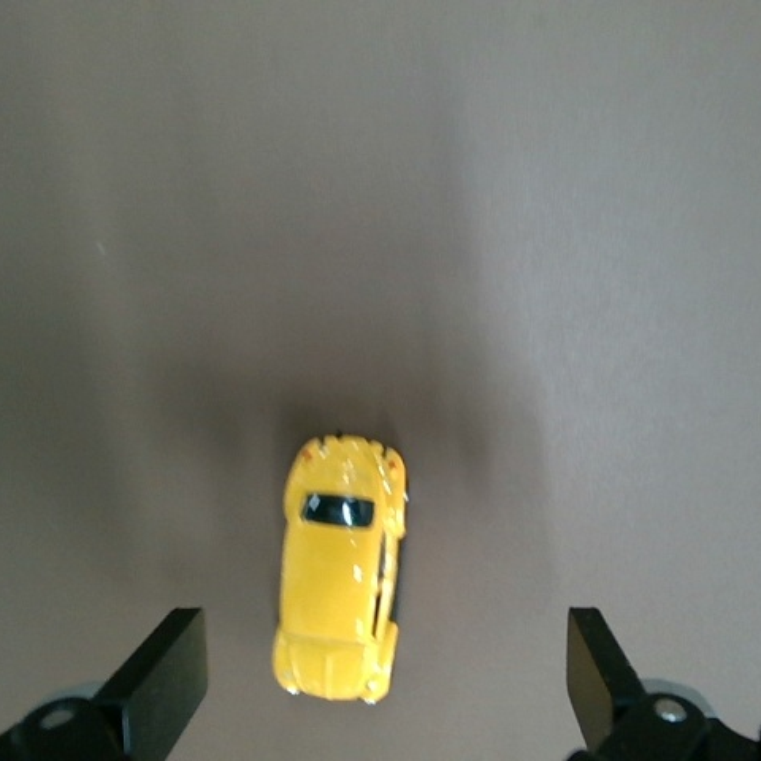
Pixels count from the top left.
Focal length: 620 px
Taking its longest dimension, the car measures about 10 centimeters.
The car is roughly 4 centimeters across.
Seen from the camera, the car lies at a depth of 21 centimeters.
